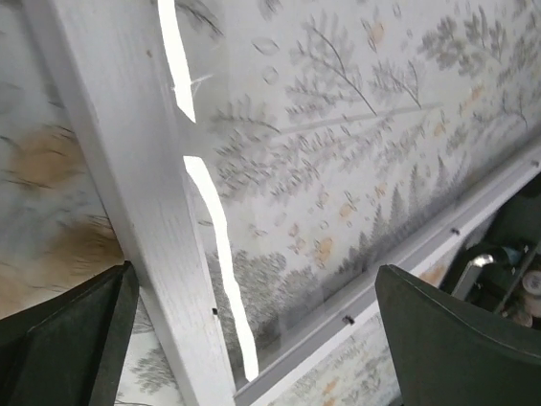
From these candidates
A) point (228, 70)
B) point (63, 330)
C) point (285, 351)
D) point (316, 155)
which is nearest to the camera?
point (63, 330)

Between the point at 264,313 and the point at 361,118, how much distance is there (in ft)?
0.40

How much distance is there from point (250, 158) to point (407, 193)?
6.07 inches

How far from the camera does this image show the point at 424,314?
10.5 cm

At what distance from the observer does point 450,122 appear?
0.28 meters

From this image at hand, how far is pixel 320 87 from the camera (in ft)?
0.58

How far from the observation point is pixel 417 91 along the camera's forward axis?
0.758 feet

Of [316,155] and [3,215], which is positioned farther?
[316,155]

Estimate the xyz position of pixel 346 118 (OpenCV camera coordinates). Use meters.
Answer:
(0.036, -0.041, 0.200)

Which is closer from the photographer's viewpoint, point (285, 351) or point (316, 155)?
point (316, 155)

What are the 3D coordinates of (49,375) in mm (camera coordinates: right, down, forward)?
(-46, 36, 84)

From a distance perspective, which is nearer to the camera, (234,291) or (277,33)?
(277,33)

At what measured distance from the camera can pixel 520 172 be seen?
1.255ft

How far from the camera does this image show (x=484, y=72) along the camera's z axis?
273mm

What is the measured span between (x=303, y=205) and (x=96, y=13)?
134 mm

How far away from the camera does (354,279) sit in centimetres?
29.6

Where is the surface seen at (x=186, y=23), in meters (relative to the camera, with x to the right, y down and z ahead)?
(-0.026, -0.055, 0.126)

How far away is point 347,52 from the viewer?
17.9cm

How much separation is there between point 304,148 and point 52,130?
0.352 feet

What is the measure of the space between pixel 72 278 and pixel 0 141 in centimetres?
5.4

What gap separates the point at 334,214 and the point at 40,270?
5.99 inches

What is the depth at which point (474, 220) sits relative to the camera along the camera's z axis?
1.193 feet

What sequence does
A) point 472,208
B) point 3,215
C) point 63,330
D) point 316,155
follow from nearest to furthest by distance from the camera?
point 63,330, point 3,215, point 316,155, point 472,208
